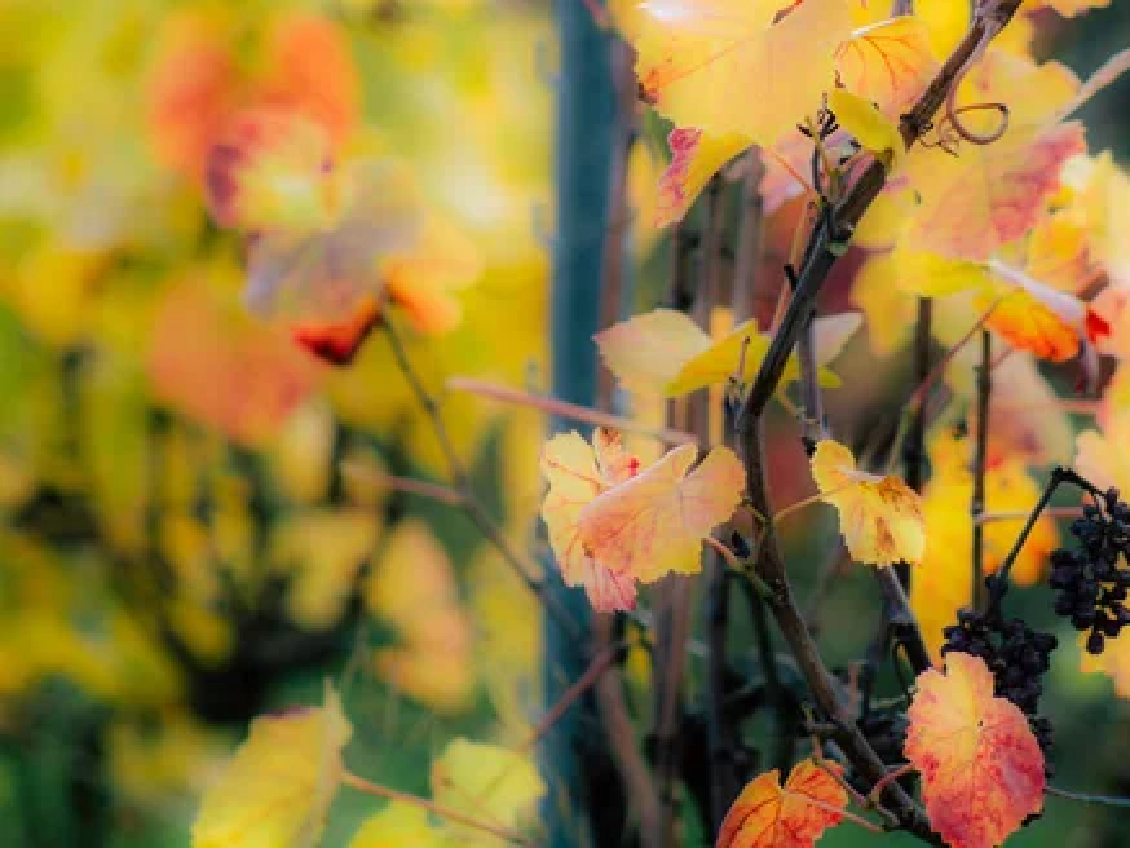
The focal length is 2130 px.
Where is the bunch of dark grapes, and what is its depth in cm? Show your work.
Location: (1100, 570)
Opposite edges: (1089, 652), (1113, 489)
Span in the image = √((1113 − 1089)² + (652 − 489)²) = 165 px
Real span ≈ 6.2 cm
Distance from the camera = focal length × real span ÷ span in the image = 2130 × 6.2 ÷ 165 = 80.0 cm
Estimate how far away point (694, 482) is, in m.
0.756
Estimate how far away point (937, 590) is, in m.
0.929
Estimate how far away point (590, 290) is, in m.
1.123
